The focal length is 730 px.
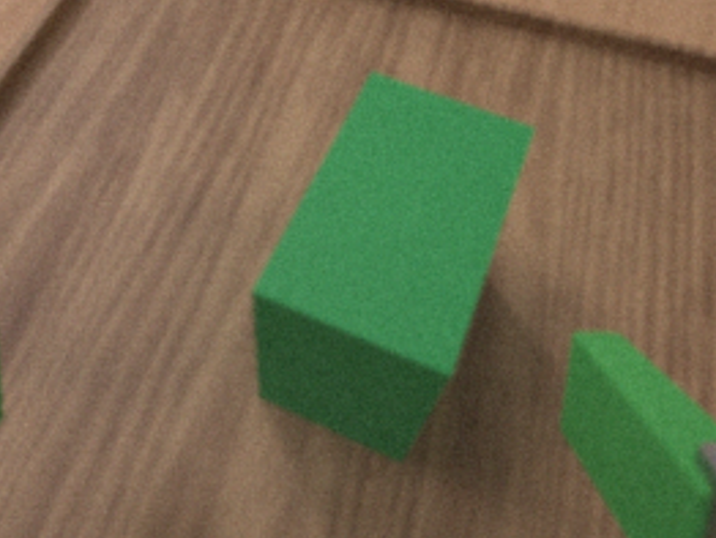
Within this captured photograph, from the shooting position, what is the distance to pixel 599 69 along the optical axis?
0.900 ft

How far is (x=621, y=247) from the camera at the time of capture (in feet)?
0.780

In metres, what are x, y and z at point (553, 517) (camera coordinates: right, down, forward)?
(0.049, 0.062, 0.197)

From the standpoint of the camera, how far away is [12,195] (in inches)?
8.86

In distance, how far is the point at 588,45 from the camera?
279mm

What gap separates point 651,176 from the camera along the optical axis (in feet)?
0.828

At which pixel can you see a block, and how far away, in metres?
(386,263), 0.151 metres

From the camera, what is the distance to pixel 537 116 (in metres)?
0.260

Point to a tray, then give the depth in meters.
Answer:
(146, 356), 0.205 meters

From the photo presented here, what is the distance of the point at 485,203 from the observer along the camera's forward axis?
0.526 ft

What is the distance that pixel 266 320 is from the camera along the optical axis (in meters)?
0.155
